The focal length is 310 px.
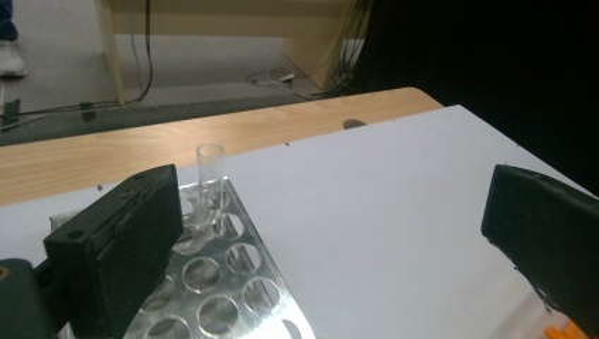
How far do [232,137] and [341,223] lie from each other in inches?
7.19

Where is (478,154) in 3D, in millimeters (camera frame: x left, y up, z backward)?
(-273, 23, -465)

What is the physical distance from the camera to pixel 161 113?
57.93 inches

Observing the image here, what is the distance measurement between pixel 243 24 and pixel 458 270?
149.9cm

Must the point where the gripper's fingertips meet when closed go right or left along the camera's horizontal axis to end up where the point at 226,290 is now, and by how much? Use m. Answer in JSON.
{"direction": "left", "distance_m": 0.047}

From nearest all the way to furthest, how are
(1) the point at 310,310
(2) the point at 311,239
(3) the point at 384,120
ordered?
(1) the point at 310,310, (2) the point at 311,239, (3) the point at 384,120

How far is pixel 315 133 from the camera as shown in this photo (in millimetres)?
444

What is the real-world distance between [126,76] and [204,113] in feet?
1.40

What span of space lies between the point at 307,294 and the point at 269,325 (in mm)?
98

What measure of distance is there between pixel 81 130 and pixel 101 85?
1.224 feet

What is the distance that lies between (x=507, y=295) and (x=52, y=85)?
186.4 cm

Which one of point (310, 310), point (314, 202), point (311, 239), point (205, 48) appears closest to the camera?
point (310, 310)

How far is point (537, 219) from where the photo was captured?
73 mm

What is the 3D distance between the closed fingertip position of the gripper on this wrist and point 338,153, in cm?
28.2

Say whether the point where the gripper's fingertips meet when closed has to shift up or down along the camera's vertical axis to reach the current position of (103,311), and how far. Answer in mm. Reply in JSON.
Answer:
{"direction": "down", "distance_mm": 25}

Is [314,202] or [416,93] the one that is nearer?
[314,202]

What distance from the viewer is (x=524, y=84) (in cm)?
102.0

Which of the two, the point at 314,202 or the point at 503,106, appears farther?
the point at 503,106

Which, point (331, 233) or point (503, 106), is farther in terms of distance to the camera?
point (503, 106)

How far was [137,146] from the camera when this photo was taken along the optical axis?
348 millimetres

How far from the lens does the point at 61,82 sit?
4.842ft

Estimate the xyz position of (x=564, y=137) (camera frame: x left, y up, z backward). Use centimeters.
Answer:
(-82.9, 9.9, -95.1)

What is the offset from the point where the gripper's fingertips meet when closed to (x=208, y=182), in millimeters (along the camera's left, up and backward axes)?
(65, -6, -75)

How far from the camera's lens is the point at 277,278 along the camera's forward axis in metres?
0.17

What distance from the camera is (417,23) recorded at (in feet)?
4.24

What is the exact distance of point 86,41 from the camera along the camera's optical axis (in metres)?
1.83

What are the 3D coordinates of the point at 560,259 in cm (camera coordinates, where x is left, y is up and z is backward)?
(-5.8, -2.0, -6.8)
